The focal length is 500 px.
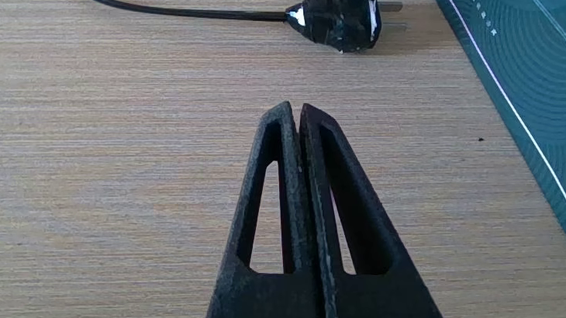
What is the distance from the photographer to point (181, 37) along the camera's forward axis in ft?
0.779

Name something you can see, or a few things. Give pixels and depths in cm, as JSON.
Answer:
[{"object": "chunky black plug", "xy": [339, 16], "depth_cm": 22.9}]

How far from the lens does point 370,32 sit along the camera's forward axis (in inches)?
9.07

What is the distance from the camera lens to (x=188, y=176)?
0.696 feet

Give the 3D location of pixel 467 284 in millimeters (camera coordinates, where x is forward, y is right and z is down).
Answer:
(214, 76, 52)

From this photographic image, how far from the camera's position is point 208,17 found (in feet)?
0.796

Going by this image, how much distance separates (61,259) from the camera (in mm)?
194

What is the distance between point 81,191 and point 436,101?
16.8 centimetres

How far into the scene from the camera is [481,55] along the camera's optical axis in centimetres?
24.6

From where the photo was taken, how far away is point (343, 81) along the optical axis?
241 mm

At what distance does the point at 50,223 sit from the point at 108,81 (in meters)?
0.069

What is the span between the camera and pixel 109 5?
238 mm

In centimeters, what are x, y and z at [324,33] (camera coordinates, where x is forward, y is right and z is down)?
(23.2, 1.9, -5.8)

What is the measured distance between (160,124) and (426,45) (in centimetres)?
13.8

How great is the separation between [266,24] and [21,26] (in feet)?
0.387
